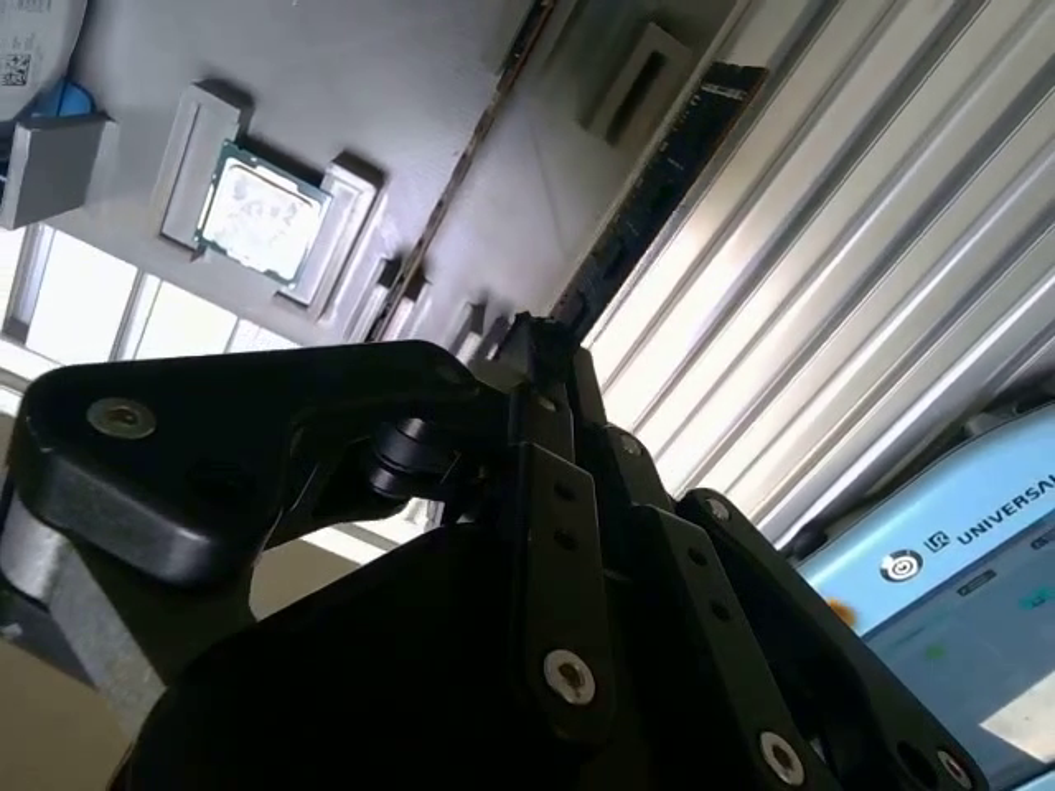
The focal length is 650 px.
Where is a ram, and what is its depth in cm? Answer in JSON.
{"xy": [660, 183], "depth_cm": 14.6}
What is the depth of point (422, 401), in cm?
9.8
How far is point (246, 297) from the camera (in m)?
0.243
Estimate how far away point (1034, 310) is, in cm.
25.7
